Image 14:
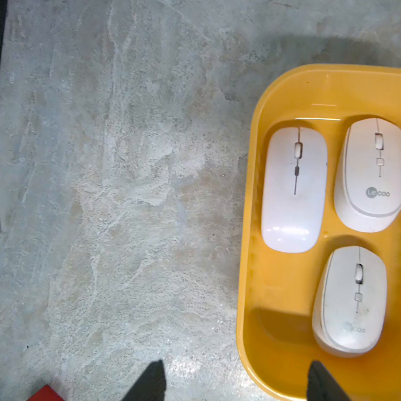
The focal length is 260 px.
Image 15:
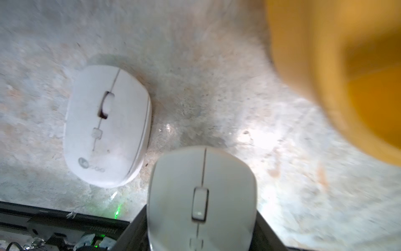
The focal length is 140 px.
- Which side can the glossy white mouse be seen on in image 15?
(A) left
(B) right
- (A) left
